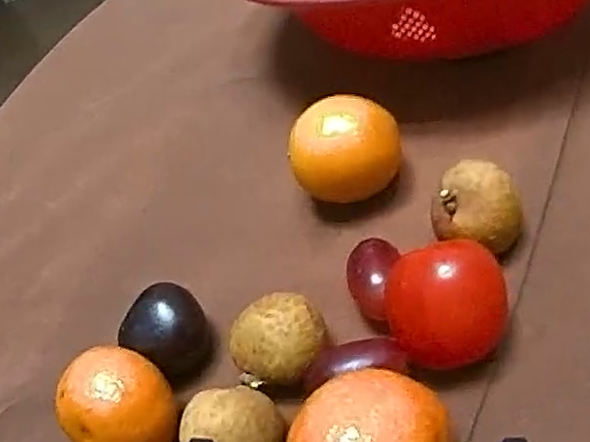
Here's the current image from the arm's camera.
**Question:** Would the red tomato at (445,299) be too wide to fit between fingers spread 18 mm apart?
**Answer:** Yep.

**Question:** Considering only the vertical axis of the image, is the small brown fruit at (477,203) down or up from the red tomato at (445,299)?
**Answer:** Up.

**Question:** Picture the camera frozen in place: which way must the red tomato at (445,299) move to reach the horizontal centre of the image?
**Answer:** Left.

